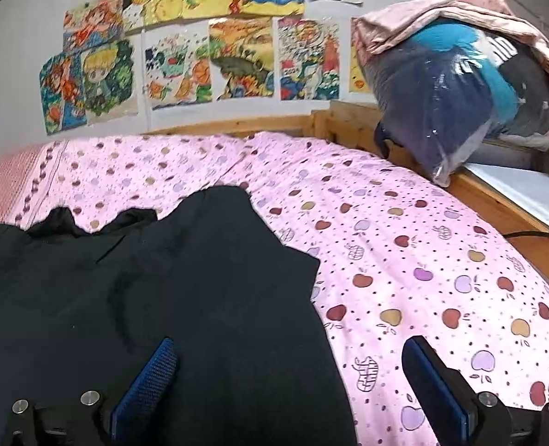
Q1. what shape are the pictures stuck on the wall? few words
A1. roughly rectangular

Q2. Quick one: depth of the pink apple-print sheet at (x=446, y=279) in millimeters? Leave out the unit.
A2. 218

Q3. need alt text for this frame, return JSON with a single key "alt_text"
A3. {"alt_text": "Gripper camera view of a black cloth lying on a bed with a pink patterned sheet, with colourful pictures on the wall behind."}

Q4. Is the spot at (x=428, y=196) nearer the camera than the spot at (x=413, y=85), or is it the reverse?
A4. spot at (x=428, y=196)

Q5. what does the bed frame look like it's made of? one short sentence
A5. The bed frame looks like it's made of light brown wood.

